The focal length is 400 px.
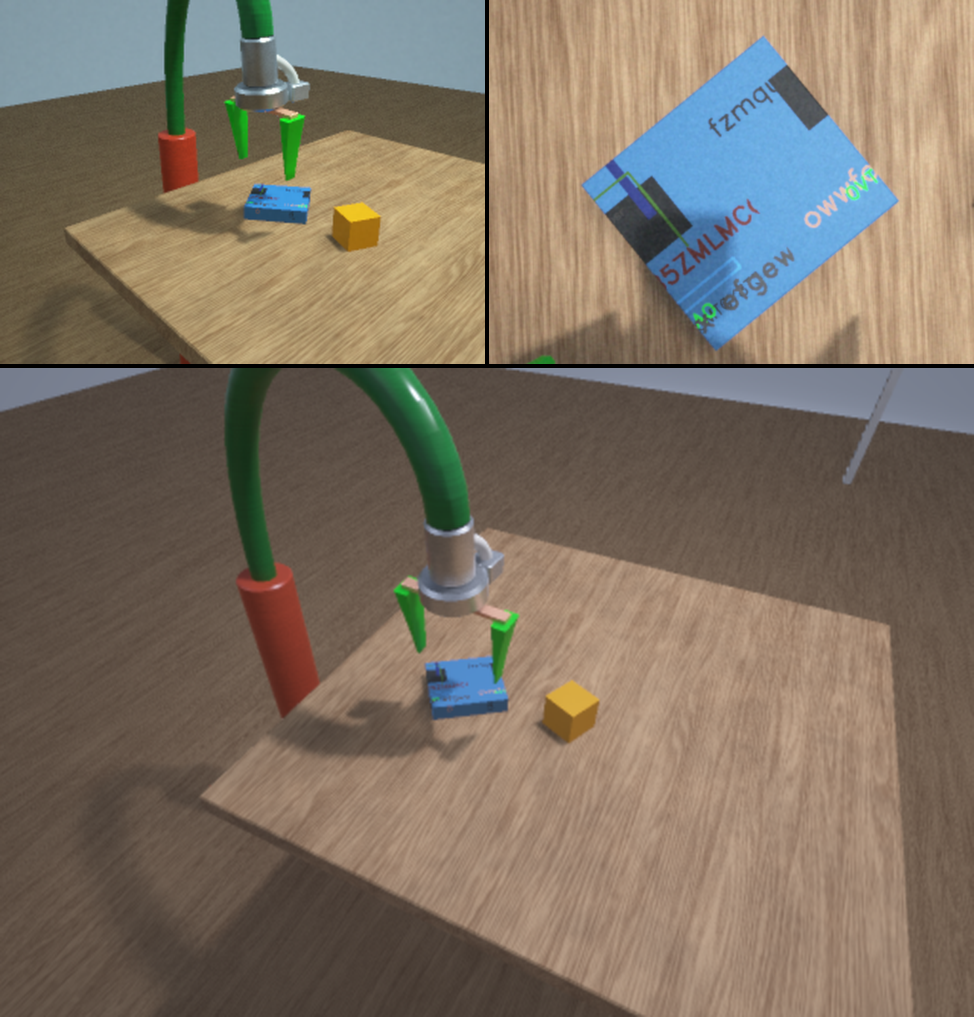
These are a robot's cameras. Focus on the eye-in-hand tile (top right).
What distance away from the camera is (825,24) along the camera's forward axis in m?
0.18

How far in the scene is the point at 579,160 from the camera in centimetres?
20.3

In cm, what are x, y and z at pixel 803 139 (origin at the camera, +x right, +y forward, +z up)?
(3.0, 16.0, 1.7)

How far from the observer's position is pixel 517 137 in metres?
0.21

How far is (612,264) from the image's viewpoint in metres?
0.20

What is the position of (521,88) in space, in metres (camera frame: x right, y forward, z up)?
(-0.096, 0.210, 0.044)

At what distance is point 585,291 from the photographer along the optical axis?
202mm

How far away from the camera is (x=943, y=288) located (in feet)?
0.56

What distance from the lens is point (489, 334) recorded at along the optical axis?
0.689ft

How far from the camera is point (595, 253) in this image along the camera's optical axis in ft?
0.66

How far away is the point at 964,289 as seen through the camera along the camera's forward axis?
0.17m
